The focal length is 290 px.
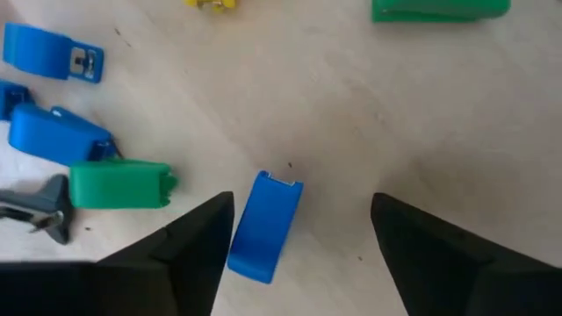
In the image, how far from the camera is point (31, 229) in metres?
0.151

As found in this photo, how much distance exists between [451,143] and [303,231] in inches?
2.59

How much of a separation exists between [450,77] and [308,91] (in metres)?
0.051

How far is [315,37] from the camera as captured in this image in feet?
0.354

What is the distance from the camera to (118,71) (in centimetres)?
12.8

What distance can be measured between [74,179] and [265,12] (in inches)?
3.96

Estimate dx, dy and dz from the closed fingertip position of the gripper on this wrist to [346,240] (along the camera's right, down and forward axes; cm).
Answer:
(1.6, 1.5, 0.7)

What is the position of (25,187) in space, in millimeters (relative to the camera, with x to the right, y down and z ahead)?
(-135, 15, 149)

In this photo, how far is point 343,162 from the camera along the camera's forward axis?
0.367ft

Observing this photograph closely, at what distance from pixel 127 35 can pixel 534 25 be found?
0.155m

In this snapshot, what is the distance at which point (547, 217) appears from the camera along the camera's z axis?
99 millimetres

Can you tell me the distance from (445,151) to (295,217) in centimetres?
6.3

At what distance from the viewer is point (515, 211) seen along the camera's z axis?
0.332ft

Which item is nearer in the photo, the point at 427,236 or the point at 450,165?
the point at 427,236

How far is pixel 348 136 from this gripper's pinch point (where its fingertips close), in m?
0.031

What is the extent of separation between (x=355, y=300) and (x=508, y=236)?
6.3cm

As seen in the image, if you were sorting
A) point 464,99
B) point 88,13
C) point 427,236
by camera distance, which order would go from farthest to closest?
1. point 88,13
2. point 464,99
3. point 427,236

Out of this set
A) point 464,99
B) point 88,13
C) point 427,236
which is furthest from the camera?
point 88,13

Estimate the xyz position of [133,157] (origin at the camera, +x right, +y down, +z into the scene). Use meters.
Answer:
(-0.069, 0.000, 0.132)

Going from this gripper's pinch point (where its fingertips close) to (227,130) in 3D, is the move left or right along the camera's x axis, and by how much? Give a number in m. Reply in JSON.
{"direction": "left", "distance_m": 0.033}

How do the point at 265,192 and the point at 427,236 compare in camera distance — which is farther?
the point at 265,192

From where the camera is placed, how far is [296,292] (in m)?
0.124

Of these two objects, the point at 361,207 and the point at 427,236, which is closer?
the point at 427,236

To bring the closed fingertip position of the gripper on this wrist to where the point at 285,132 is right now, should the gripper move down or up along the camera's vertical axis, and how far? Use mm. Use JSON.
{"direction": "up", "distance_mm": 29}

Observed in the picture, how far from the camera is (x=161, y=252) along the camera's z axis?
6.1 cm

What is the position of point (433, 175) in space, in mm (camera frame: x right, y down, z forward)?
(57, 6, 106)

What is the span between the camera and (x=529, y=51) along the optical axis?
0.094 m
